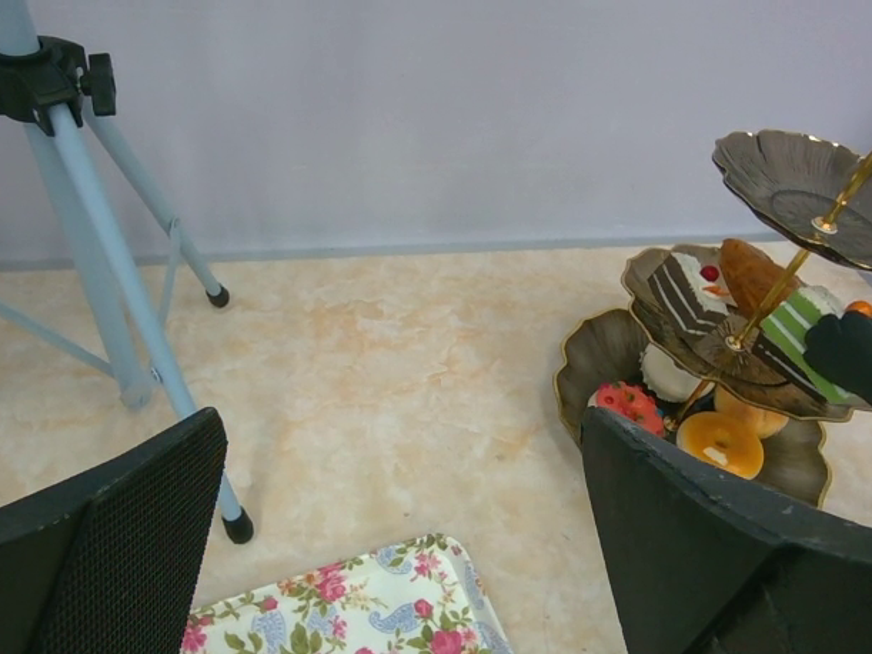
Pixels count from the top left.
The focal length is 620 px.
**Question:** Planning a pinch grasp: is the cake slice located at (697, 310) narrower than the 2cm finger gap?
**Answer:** No

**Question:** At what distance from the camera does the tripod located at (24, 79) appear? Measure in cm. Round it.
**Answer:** 28cm

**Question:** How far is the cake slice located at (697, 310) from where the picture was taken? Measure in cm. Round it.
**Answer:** 46cm

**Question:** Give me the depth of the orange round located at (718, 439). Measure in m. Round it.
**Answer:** 0.53m

